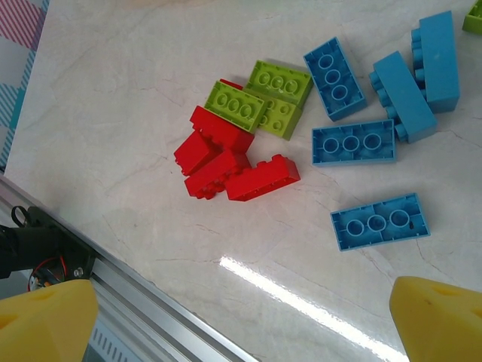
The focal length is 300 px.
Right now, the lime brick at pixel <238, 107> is 0.221 metres from the gripper tips.
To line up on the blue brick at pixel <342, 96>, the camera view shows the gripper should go up.
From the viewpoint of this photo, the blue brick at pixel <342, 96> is 0.259 metres away.
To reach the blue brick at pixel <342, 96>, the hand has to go right.
